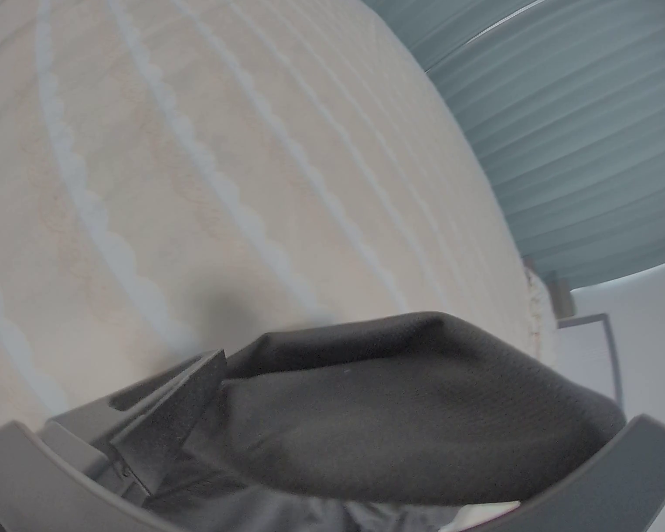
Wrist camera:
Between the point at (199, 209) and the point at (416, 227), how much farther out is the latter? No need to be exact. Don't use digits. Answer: Sixteen centimetres.
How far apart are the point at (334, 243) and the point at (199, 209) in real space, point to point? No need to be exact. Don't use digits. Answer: Ten centimetres.
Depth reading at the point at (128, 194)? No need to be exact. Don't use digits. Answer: Nine centimetres.
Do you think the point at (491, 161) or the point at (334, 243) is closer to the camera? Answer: The point at (334, 243).
